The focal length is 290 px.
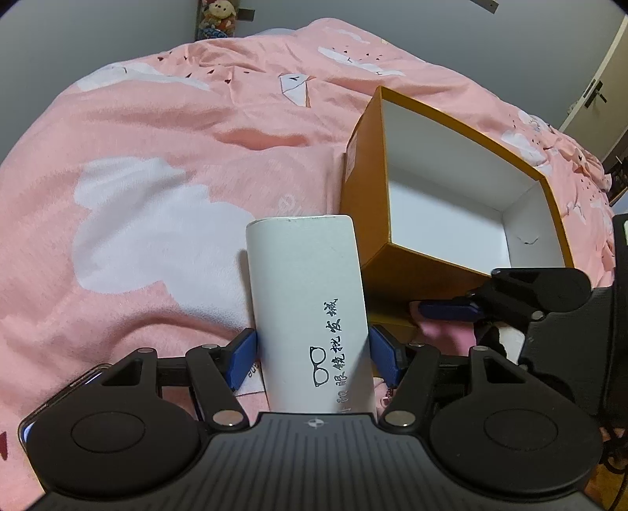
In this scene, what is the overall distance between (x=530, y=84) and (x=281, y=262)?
232.5 cm

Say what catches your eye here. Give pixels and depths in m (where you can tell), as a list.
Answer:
- pink bedspread (156, 137): 0.209 m
- door (596, 90)
- large orange box (364, 165): 0.266 m
- white glasses case (306, 298)

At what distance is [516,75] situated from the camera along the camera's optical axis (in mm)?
1363

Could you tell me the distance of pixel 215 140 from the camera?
28.2 centimetres

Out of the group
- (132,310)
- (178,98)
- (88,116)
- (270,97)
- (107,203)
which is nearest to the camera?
(132,310)

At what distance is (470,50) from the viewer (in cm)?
136.7

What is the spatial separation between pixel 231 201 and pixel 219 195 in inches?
0.43

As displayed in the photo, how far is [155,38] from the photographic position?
1087 millimetres

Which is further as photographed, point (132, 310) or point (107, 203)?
point (107, 203)

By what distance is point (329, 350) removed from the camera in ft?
0.451

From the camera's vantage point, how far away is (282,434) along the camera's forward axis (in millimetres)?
56

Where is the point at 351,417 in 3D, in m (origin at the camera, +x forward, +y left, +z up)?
(0.062, -0.008, -0.037)

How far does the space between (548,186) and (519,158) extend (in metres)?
0.063

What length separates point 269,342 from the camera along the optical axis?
5.41 inches

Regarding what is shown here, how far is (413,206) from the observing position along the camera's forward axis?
0.383m

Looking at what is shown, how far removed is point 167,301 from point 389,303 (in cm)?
19.4

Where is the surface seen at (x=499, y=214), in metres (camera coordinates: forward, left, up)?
(0.432, -0.319, 0.081)

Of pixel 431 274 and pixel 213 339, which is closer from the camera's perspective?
pixel 213 339
